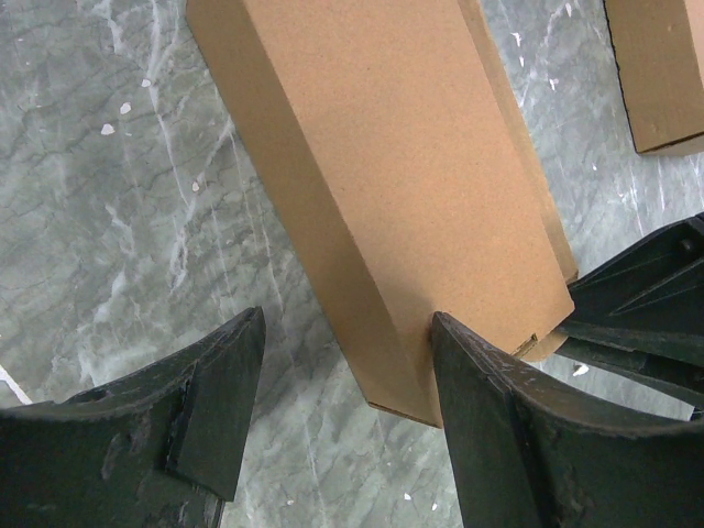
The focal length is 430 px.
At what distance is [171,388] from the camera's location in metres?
0.080

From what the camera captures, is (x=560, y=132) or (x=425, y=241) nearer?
(x=425, y=241)

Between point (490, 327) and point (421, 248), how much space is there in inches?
1.67

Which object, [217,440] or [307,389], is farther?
[307,389]

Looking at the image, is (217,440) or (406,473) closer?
(217,440)

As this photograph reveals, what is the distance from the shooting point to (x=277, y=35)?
13.9 cm

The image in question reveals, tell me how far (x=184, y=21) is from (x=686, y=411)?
426 millimetres

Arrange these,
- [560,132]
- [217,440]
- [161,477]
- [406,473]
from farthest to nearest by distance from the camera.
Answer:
[560,132] > [406,473] > [217,440] > [161,477]

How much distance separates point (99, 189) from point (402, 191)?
0.107 m

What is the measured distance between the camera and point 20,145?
140 millimetres

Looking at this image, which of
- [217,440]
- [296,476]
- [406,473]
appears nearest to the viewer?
[217,440]

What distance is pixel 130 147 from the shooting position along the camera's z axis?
0.157m

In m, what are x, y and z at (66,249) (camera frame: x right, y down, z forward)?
(-0.096, -0.006, 0.143)

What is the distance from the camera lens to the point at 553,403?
76mm

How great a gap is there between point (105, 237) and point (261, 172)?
6.3 centimetres

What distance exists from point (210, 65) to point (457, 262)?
0.125 meters

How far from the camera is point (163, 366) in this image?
93 mm

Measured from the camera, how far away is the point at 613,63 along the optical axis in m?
0.344

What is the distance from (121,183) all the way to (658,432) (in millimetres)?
166

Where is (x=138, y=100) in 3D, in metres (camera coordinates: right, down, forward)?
(-0.080, -0.062, 0.160)

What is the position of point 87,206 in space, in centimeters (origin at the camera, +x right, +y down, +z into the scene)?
(-9.1, -2.1, 14.8)

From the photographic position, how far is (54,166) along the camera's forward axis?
5.69 inches

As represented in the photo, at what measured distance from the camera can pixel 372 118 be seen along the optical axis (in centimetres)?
15.1
